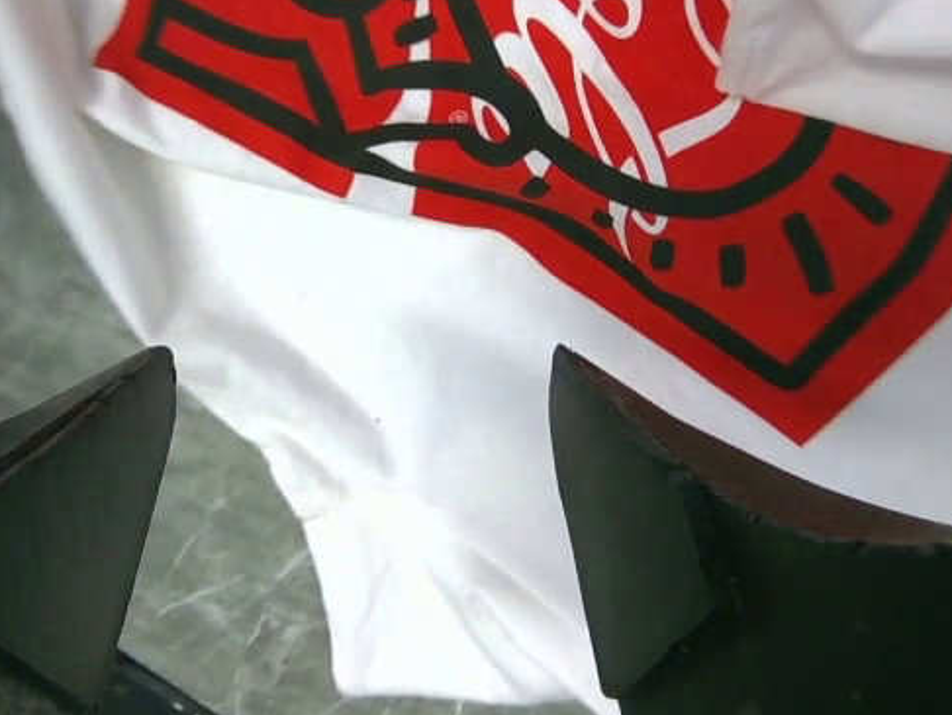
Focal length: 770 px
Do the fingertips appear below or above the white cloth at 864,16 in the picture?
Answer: Below
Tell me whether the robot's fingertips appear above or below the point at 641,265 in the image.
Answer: Below
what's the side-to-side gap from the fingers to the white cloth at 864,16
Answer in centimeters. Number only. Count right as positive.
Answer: 10.7
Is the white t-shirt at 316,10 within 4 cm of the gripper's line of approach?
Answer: Yes
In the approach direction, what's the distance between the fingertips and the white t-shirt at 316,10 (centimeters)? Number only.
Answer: 12.8
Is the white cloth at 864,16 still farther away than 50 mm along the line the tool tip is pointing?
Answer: Yes
